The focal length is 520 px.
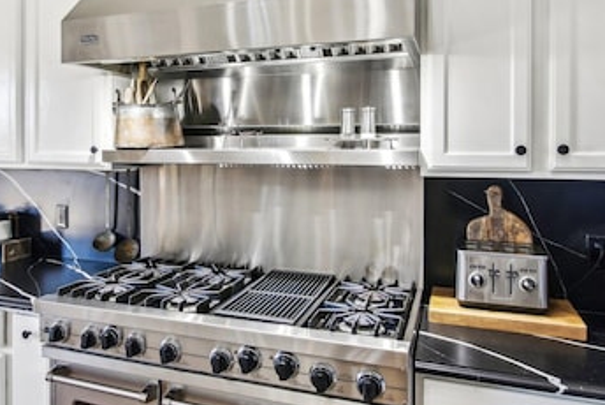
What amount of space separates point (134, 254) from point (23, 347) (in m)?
0.63

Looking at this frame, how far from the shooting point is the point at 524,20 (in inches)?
65.0

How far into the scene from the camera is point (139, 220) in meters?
2.45

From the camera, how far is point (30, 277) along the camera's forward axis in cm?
223

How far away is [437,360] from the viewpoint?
60.7 inches

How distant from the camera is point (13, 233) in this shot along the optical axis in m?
2.60

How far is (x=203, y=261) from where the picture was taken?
2.35 meters

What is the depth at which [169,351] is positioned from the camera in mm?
1722

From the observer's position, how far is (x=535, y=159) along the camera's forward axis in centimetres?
173

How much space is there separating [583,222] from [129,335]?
5.41ft

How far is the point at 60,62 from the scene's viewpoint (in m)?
2.04

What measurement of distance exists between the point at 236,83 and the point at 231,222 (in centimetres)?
61

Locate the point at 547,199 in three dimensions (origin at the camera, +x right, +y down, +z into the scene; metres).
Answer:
(0.88, -0.03, 2.03)

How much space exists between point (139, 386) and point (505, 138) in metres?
1.45

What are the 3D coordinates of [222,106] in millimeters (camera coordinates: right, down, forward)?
(-360, -430, 2239)

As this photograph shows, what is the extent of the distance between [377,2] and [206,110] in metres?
1.00

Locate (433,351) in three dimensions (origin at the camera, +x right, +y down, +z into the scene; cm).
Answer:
(36, 41, 159)

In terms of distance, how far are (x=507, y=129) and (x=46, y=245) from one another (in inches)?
87.7

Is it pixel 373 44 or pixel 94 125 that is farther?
pixel 94 125

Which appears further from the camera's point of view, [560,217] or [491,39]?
[560,217]
